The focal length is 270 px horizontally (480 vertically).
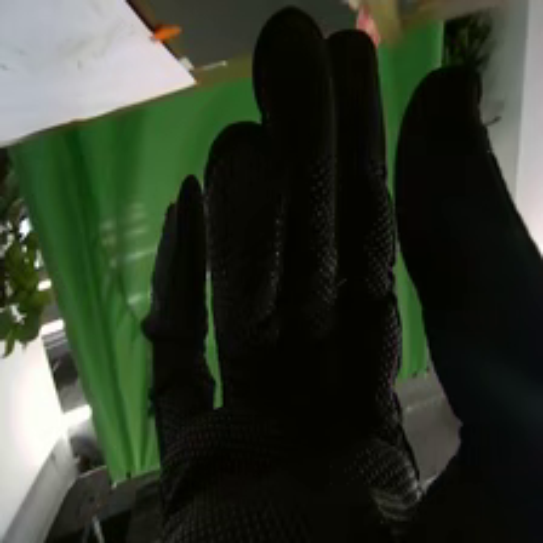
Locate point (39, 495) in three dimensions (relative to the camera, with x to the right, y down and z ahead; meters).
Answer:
(-2.261, 1.230, 2.626)

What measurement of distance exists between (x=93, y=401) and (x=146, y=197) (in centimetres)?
65.7

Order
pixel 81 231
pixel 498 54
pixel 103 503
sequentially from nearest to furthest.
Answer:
pixel 81 231
pixel 498 54
pixel 103 503

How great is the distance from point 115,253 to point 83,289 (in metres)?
0.172

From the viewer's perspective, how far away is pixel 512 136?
1920mm

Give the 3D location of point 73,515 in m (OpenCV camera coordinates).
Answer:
(-2.037, 1.407, 2.761)

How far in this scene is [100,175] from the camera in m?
1.205

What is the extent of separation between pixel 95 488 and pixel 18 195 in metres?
1.794

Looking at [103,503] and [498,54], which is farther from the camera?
[103,503]

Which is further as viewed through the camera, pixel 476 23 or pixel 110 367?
pixel 476 23

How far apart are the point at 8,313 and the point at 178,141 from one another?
1.990 metres

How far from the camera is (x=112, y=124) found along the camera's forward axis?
1182 mm

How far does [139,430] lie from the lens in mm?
1451

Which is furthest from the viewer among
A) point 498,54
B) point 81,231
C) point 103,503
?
point 103,503

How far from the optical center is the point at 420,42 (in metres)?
1.265

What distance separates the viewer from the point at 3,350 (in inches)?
84.40

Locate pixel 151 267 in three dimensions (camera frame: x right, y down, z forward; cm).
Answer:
(-58.9, -0.5, 131.2)

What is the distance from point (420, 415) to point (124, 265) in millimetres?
3158

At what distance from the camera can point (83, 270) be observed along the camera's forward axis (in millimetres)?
1242

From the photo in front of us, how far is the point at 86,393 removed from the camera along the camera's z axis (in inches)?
53.09

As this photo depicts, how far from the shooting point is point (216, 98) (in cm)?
126.8

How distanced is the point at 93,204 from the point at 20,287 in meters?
1.696
